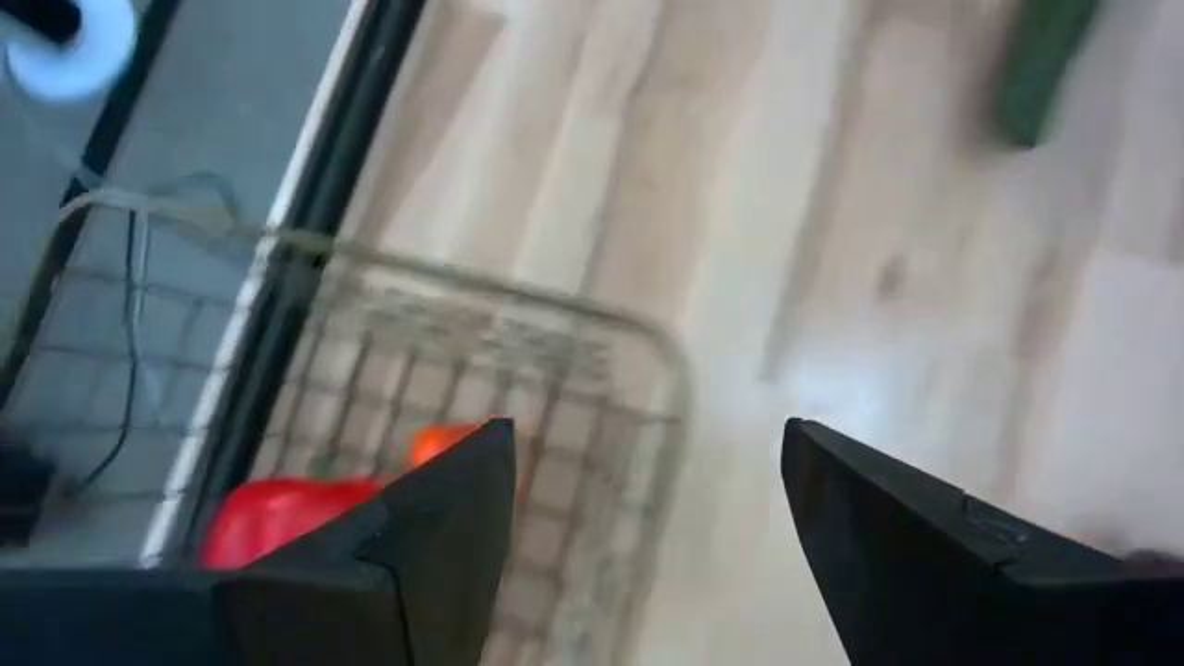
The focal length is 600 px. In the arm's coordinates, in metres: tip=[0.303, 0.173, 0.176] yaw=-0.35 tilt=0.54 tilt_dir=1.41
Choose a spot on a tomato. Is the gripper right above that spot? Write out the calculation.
Tomato: at (272, 509)
Spot straight below the gripper: (663, 445)
Gap right in the picture ~ -0.153 m
Gap up in the picture ~ -0.025 m
Picture right, in the arm's axes = (cos(yaw), sin(yaw)) = (cos(-0.35), sin(-0.35)) = (0.939, -0.343)
Picture up, in the arm's axes = (-sin(yaw), cos(yaw)) = (0.343, 0.939)
Move = gap right * picture right + gap up * picture up = -0.153 * (0.939, -0.343) + (-0.025) * (0.343, 0.939) = (-0.152, 0.029) m
Goal = tip + move = (0.303, 0.173) + (-0.152, 0.029) = (0.151, 0.202) m
Length of the move = sqrt((-0.152)**2 + 0.029**2) = 0.155 m
Lined up (within 0.02 m)? 0.155 >= 0.02, so no
